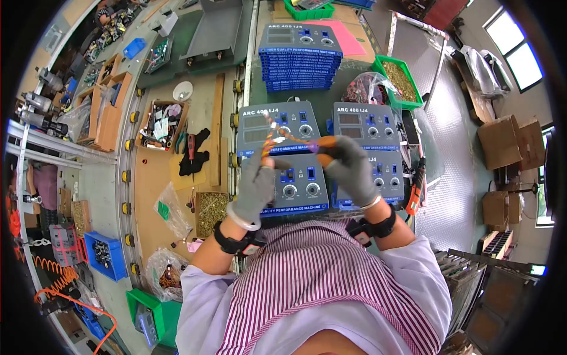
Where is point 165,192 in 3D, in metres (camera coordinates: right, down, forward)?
(-0.469, 0.072, 0.623)

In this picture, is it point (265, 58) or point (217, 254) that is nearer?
point (217, 254)

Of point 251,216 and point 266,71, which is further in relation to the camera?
point 266,71

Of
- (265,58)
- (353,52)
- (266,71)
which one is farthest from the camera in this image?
(353,52)

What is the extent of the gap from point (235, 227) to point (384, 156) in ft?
1.45

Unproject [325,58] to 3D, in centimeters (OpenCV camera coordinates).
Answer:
(12.4, -32.8, 42.6)

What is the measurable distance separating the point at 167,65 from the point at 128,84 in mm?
269

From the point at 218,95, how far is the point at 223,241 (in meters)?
0.60

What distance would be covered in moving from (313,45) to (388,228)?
477 mm

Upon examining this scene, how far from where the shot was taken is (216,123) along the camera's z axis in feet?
2.11

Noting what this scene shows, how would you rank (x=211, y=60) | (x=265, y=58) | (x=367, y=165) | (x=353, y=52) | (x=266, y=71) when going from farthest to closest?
(x=353, y=52), (x=211, y=60), (x=266, y=71), (x=265, y=58), (x=367, y=165)

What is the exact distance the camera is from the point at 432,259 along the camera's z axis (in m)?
0.21

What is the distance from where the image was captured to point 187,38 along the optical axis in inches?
24.62

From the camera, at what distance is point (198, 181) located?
0.64 m

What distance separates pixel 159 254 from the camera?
0.56m

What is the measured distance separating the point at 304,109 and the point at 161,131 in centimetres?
58.9

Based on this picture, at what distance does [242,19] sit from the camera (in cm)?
64.1

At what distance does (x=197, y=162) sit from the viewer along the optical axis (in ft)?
2.08

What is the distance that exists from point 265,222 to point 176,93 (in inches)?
27.60

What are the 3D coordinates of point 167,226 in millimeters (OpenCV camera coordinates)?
(-456, 203, 598)

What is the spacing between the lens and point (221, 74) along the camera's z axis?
2.225 feet

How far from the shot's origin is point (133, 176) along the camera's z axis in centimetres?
62.2

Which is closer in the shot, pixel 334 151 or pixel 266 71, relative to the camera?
pixel 334 151
